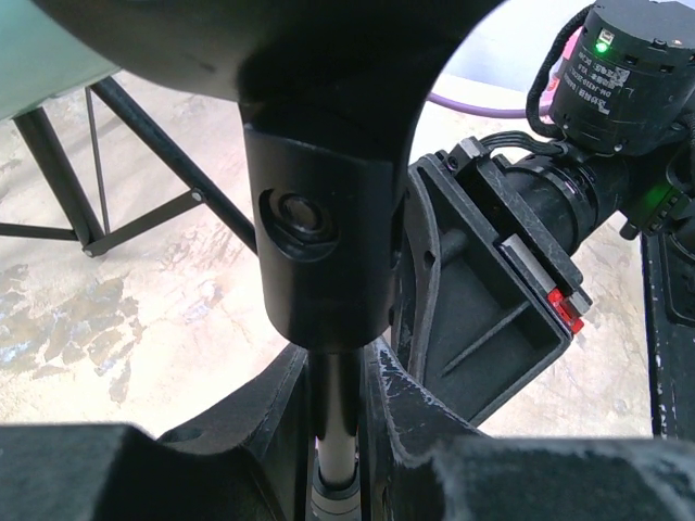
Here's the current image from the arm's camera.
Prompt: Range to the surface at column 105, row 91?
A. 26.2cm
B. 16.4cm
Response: A

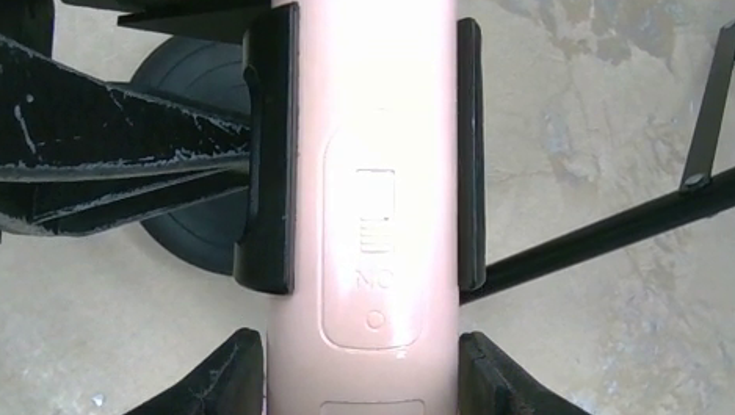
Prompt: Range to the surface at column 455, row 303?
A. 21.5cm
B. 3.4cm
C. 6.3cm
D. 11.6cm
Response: D

